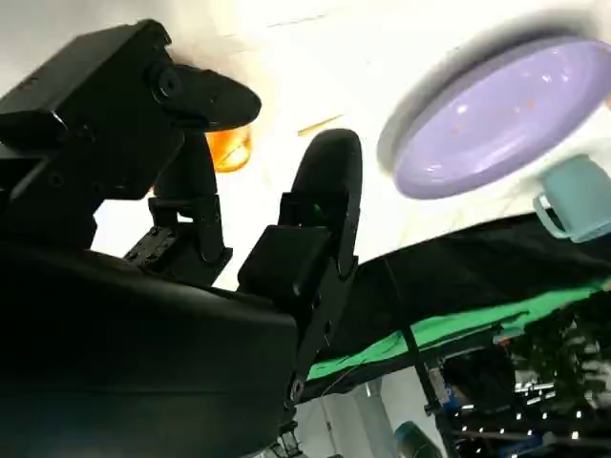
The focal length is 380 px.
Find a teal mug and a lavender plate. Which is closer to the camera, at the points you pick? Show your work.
Teal mug: pixel (579, 201), depth ~ 46.8 cm
Lavender plate: pixel (495, 124), depth ~ 35.0 cm
Compare the depths: 35.0 < 46.8
Closer: lavender plate
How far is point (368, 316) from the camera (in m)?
0.853
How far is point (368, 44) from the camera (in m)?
0.235
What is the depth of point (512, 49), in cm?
25.5
